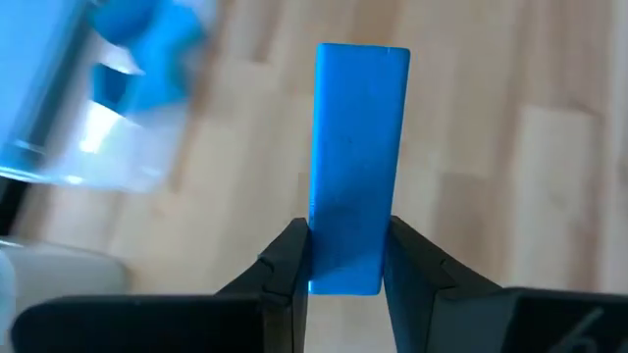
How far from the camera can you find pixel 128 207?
0.773 feet

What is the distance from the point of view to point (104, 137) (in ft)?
0.826

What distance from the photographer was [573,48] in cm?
18.8

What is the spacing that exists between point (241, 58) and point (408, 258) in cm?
21.8

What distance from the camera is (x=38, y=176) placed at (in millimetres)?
257

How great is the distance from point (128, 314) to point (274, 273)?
3.6cm

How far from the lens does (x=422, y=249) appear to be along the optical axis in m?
0.082

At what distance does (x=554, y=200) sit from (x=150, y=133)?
26.9 centimetres

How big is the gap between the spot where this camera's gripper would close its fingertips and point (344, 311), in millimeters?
93

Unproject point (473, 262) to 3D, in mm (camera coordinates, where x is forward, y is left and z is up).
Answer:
(174, -86, -45)

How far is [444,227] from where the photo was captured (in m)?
0.181

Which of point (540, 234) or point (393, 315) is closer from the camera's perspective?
point (393, 315)

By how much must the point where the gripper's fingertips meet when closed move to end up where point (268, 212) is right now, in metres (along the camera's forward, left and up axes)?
(0.097, 0.041, -0.002)

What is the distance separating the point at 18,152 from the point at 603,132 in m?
0.404

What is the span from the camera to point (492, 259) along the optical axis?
172 millimetres

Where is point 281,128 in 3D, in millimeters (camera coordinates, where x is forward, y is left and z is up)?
(218, 24, 35)

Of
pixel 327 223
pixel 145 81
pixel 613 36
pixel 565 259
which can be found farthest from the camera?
pixel 145 81

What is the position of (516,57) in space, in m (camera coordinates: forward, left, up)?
(0.194, -0.123, 0.075)

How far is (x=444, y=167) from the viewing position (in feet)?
0.618

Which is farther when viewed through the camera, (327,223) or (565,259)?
(565,259)

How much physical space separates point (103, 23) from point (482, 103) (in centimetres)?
28.9

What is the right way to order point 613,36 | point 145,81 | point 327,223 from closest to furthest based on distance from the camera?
1. point 327,223
2. point 613,36
3. point 145,81

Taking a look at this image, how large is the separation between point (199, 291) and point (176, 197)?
0.224 ft

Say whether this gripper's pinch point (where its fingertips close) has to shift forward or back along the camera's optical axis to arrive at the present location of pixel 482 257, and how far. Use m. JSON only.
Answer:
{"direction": "forward", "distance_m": 0.064}

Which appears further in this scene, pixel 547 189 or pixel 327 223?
pixel 547 189

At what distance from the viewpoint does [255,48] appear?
0.246 meters

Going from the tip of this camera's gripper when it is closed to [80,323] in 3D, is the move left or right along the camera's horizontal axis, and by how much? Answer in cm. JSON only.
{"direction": "left", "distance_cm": 3.6}
